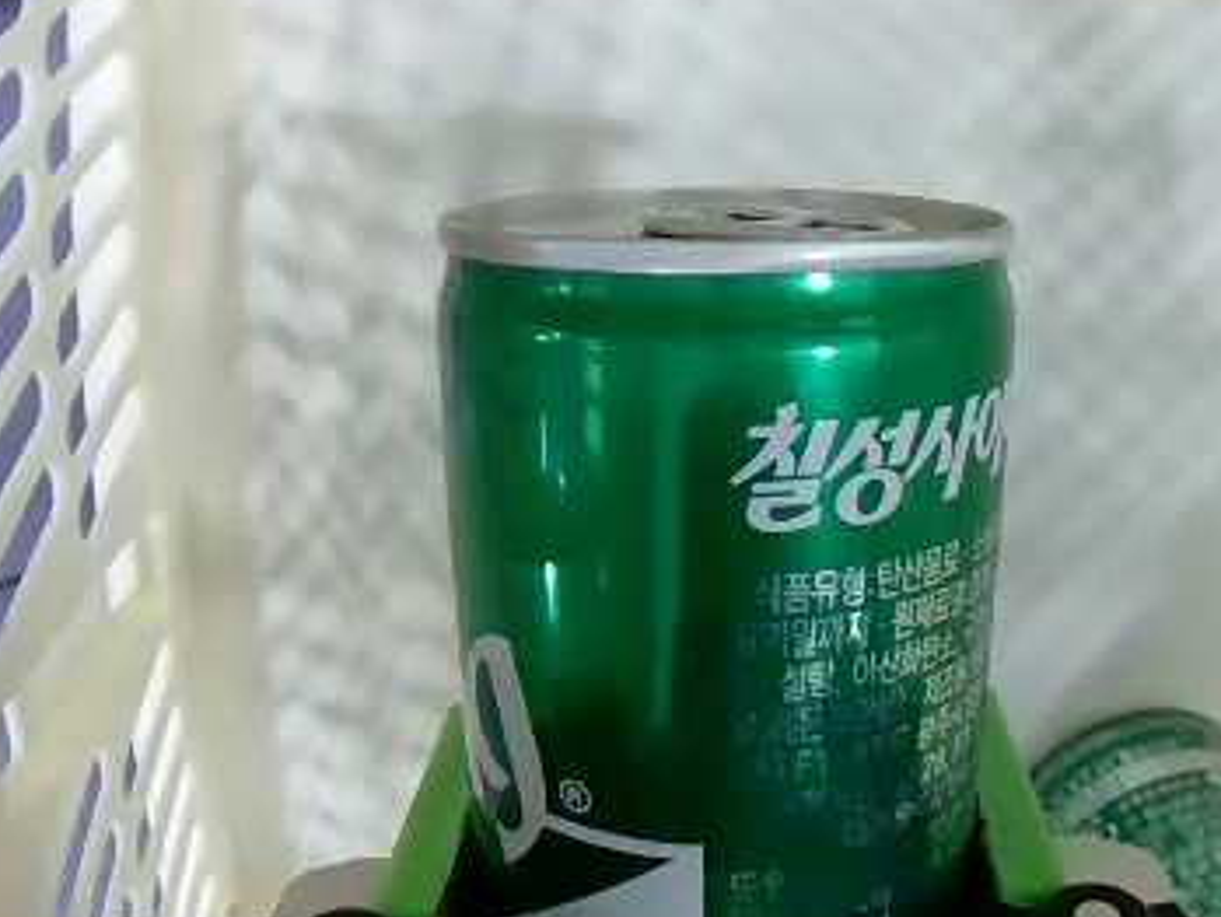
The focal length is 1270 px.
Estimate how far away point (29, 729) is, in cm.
12.5
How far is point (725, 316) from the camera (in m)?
0.092
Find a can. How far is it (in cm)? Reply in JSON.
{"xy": [722, 400], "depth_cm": 9.4}
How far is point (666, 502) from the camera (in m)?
0.096
